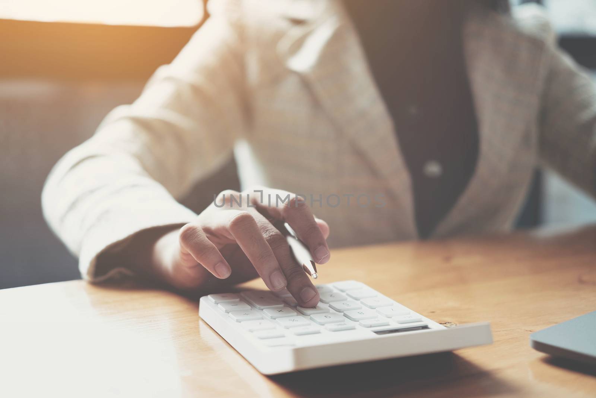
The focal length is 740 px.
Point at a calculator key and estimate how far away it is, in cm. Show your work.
Location: (262, 299)
Opposite edges: (241, 293), (283, 304)
Span in the image = √((283 − 241)² + (304 − 293)²) = 43 px
Actual span ≈ 2.9 cm
Depth = focal length × actual span / span in the image = 740 × 2.9 / 43 = 49.9 cm
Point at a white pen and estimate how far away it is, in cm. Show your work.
Location: (300, 251)
Opposite edges: (284, 222), (316, 278)
Span in the image = √((316 − 284)² + (278 − 222)²) = 64 px
Actual span ≈ 4.2 cm
Depth = focal length × actual span / span in the image = 740 × 4.2 / 64 = 48.6 cm
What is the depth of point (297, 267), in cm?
48.8
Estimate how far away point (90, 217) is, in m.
0.606
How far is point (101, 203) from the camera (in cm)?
61.1
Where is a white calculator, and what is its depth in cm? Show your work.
Location: (329, 328)
Opposite edges: (201, 316), (491, 335)
Span in the image = √((491 − 201)² + (335 − 316)²) = 291 px
Actual span ≈ 16.5 cm
Depth = focal length × actual span / span in the image = 740 × 16.5 / 291 = 42.0 cm
